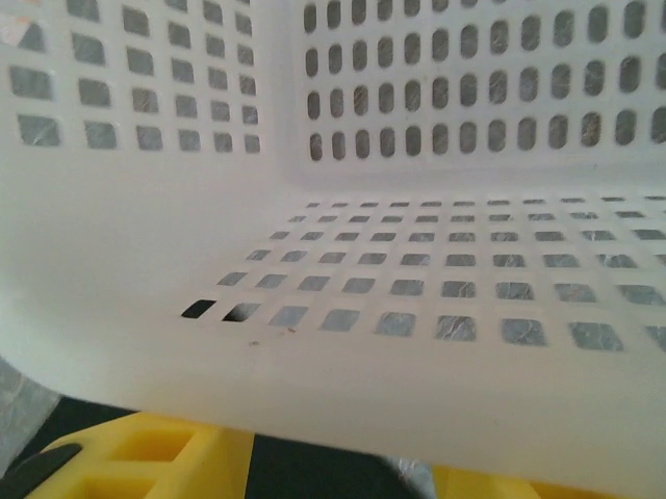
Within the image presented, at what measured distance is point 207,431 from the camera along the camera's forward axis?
67 mm

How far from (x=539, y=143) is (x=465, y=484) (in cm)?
13.5

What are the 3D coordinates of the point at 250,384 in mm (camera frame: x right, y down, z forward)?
(-14, 22, 66)

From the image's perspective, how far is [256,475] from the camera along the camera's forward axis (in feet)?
0.653

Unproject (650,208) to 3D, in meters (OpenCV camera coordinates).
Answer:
(0.104, -0.013, 0.134)

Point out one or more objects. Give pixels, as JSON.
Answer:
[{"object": "basket", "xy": [313, 353]}]

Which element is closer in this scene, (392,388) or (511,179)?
(392,388)

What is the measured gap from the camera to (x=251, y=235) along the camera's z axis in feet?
0.531

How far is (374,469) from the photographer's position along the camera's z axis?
179 mm

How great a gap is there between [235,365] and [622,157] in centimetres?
15.7

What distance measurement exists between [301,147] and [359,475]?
151 mm

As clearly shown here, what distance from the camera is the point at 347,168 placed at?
0.604 ft

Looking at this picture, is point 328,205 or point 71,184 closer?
point 71,184

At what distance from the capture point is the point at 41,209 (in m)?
0.101

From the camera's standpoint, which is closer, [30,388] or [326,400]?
[326,400]

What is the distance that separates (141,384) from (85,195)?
6.6cm

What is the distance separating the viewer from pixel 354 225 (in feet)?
0.512

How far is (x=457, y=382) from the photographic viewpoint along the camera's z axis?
0.060 m
